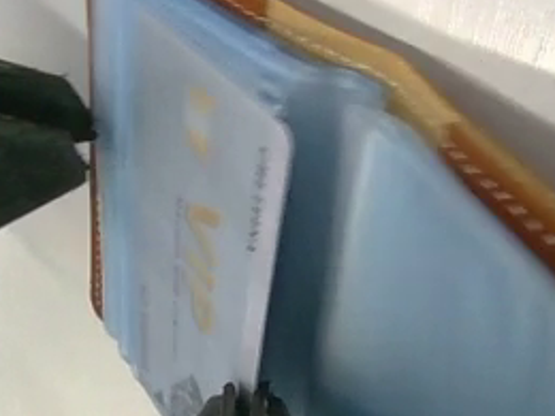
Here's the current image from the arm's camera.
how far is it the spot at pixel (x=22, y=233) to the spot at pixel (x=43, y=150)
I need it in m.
0.099 m

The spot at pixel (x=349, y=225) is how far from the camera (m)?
0.123 m

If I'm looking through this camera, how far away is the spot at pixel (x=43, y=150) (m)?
0.161 m

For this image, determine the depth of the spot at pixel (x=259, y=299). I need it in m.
0.136 m

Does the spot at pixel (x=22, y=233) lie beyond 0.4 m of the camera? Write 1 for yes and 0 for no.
0

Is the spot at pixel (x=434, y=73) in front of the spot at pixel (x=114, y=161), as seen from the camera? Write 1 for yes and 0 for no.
1

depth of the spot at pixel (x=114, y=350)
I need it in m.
0.225 m

